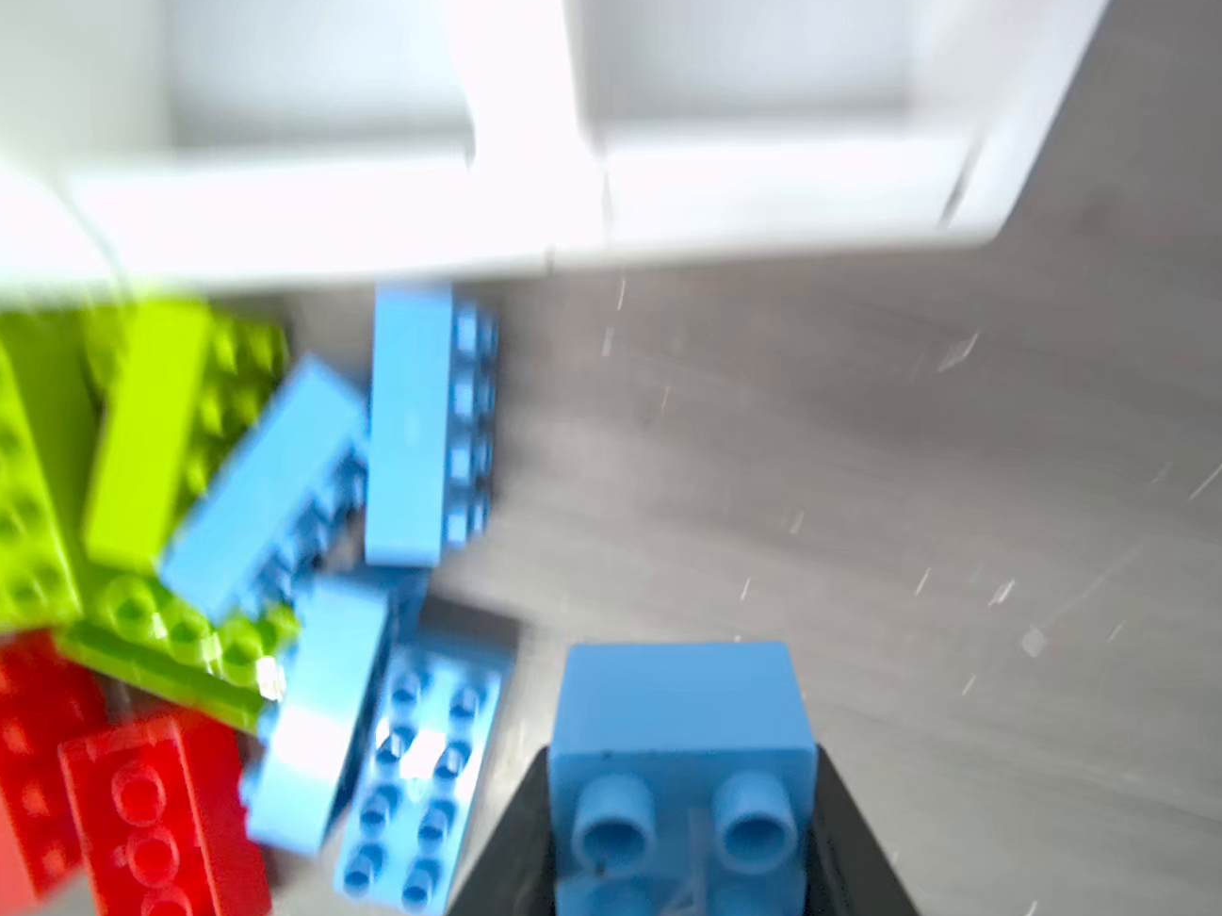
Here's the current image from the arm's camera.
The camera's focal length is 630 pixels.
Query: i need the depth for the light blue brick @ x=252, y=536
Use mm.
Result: 162 mm
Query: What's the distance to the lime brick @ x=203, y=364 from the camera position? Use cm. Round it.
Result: 16 cm
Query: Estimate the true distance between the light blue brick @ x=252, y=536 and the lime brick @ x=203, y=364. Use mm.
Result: 43 mm
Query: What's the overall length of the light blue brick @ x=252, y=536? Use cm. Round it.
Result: 7 cm
